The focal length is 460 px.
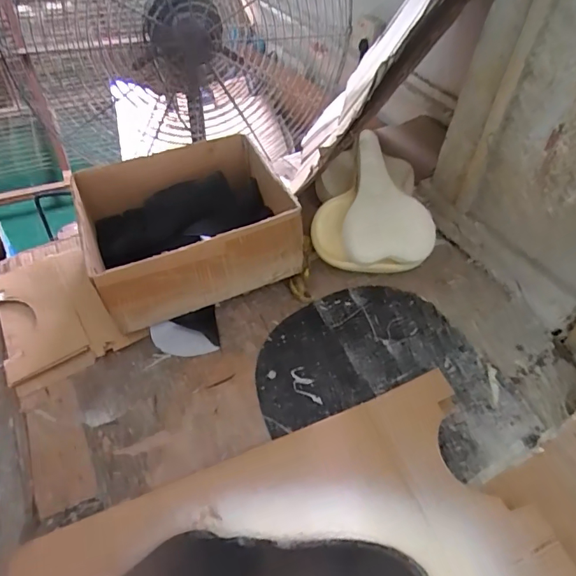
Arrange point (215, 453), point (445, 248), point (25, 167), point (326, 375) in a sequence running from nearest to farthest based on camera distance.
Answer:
point (215, 453)
point (326, 375)
point (445, 248)
point (25, 167)

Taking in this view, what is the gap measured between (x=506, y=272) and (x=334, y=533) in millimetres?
533

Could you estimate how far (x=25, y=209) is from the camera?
218.1 centimetres

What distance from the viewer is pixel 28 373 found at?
712 mm

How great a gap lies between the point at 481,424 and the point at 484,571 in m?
0.19

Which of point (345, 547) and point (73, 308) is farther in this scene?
point (73, 308)

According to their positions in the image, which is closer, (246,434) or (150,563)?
(150,563)

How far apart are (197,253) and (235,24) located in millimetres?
550

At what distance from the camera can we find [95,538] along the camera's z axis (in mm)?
558

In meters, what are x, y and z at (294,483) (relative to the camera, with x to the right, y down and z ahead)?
(0.008, 0.252, 0.598)

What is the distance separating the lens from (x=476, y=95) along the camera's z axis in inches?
29.48

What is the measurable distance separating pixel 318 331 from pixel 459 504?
0.31 m

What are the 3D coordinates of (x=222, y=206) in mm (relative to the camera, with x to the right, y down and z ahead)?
(-109, -136, 767)

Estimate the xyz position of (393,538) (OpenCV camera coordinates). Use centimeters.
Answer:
(12.8, 30.3, 56.1)

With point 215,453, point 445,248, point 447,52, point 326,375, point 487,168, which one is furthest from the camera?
point 447,52

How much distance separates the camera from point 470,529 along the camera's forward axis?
21.91 inches

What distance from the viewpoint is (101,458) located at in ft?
2.09

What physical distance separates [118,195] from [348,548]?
67.3 cm

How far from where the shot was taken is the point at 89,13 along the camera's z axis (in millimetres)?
853

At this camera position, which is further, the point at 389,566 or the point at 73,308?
the point at 73,308

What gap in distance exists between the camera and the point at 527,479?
0.58 meters

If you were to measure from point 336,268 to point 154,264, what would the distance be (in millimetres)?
323

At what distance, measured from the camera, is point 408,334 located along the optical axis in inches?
29.57
